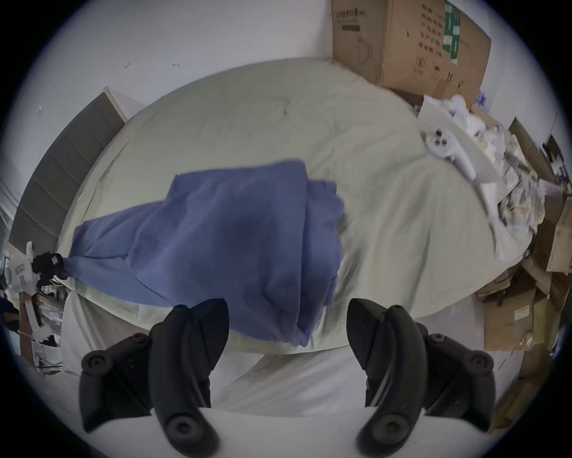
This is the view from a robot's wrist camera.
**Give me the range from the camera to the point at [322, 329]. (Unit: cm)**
Approx. 13.1 cm

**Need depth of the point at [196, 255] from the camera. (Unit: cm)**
Approx. 17.5 cm

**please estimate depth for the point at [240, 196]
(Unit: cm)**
Approx. 19.5 cm

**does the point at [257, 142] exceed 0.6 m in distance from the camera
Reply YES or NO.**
NO

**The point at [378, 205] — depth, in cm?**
Approx. 18.4 cm

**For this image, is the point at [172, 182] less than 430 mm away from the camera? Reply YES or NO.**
YES

